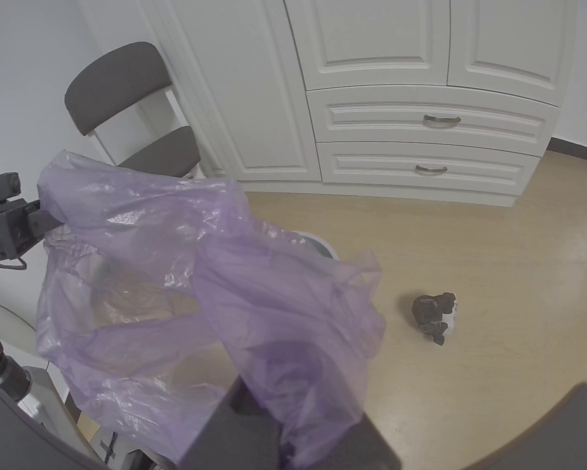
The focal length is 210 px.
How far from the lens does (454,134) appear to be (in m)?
0.511

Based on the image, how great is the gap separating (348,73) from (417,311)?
24.62 inches

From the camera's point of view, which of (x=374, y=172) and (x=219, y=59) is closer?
(x=219, y=59)

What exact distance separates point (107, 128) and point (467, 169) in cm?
140.2

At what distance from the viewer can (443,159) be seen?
594 mm

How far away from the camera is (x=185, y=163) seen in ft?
1.508

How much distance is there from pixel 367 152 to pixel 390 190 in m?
0.197

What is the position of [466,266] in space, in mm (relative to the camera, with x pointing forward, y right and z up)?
(578, 559, -106)

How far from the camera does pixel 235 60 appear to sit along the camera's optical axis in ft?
1.669

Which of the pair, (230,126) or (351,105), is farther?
(230,126)

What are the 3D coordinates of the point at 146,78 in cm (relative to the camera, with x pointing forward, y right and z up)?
(50.8, -49.0, 51.8)

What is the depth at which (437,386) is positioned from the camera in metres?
0.417

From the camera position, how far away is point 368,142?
0.638 meters

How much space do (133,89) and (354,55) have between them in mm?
702

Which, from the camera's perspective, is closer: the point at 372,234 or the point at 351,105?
the point at 351,105

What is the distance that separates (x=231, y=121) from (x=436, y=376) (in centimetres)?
101.8

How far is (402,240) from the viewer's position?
0.692m

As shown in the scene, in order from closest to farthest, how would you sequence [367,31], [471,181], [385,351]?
1. [367,31]
2. [385,351]
3. [471,181]

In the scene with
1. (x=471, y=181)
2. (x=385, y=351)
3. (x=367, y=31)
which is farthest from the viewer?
(x=471, y=181)

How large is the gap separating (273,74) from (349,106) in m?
0.245

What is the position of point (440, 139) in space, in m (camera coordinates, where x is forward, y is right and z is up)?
(0.541, 0.454, 0.285)

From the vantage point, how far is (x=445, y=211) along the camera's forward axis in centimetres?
71.5

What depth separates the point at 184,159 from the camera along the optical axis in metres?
0.467
